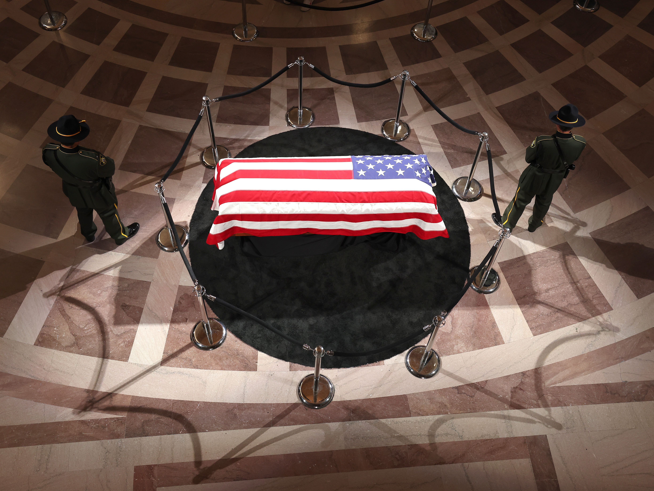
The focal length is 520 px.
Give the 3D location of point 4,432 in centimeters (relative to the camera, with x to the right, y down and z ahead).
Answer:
(-257, 149, 421)

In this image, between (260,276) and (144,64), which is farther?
(144,64)

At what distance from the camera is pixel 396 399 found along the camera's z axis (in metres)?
4.45

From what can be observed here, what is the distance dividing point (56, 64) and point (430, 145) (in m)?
4.75

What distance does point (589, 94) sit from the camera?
21.2 ft

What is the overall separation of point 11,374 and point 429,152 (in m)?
4.69

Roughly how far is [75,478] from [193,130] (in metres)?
3.15

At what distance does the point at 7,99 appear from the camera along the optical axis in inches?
243

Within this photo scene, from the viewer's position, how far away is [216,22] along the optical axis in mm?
7221

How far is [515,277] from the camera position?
5149 millimetres

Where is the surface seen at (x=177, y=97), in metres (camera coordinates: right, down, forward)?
(-1.82, -1.81, 6.38)

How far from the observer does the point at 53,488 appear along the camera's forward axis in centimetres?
401

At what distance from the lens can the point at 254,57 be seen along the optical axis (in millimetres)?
6842

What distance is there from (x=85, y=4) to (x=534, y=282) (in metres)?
6.87

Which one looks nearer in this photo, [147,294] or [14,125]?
[147,294]

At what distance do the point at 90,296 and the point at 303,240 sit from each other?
206 centimetres

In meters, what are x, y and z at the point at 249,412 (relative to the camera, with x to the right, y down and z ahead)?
(-0.65, 1.39, 4.38)

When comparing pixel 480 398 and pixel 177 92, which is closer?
pixel 480 398

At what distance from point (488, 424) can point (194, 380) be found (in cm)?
249

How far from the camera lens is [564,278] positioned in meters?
5.13

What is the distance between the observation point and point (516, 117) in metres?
6.32

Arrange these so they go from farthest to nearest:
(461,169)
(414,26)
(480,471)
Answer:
(414,26)
(461,169)
(480,471)

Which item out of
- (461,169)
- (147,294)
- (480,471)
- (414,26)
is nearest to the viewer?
(480,471)
